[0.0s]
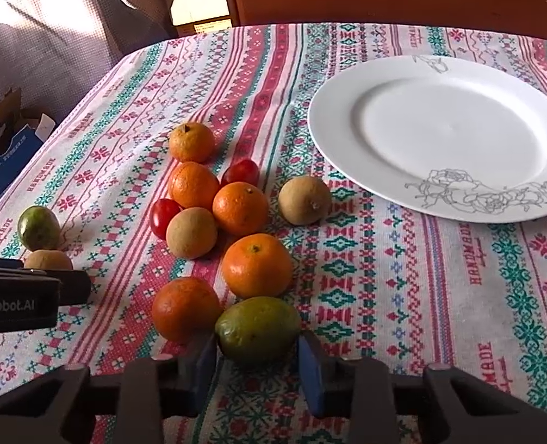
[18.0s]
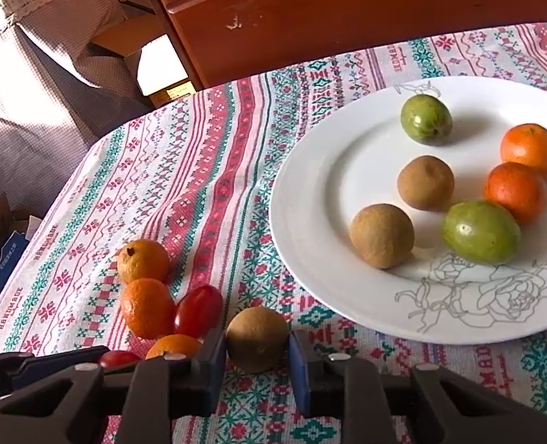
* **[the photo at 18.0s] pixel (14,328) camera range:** 24.7 cm.
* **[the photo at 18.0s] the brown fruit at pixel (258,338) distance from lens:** 13.7 cm.
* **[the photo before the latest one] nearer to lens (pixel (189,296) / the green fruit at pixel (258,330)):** The green fruit at pixel (258,330).
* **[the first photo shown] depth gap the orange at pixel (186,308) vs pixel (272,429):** 2.6 cm.
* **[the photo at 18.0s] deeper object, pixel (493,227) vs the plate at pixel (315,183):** The plate at pixel (315,183).
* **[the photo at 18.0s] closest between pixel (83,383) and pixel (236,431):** Pixel (83,383).
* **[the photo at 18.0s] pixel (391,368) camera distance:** 14.5 cm.
